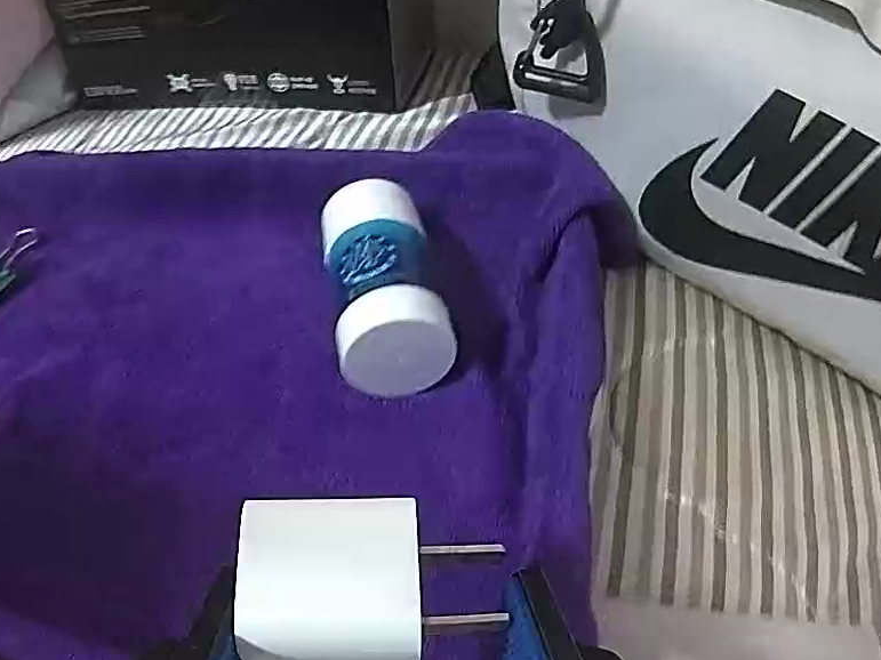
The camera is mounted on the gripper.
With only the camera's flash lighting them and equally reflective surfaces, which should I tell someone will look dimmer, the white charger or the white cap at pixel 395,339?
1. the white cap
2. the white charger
1.
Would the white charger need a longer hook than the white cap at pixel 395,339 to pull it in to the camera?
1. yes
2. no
2.
